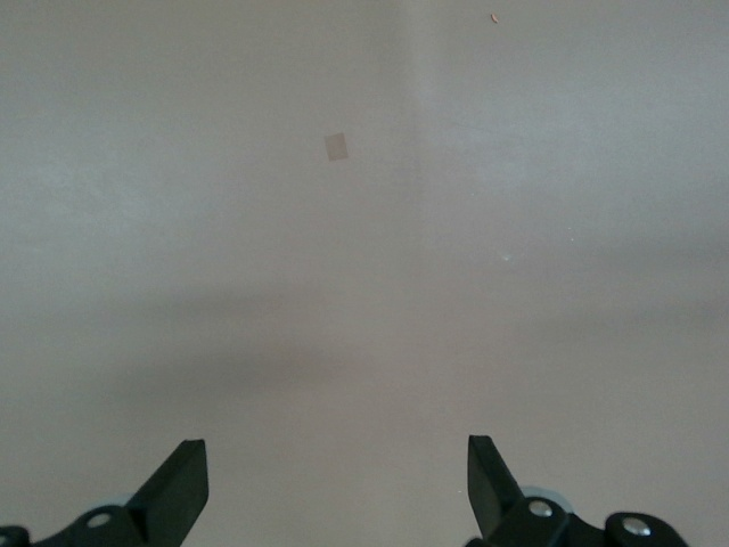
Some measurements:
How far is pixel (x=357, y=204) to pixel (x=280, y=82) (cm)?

16.5 cm

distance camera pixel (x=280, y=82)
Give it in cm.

51.0 cm

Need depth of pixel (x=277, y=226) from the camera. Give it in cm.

53.5 cm

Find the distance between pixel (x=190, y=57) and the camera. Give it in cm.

50.5 cm

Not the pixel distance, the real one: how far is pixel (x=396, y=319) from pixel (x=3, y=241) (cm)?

49.2 cm

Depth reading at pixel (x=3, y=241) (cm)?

53.6 cm

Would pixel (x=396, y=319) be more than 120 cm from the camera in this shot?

No

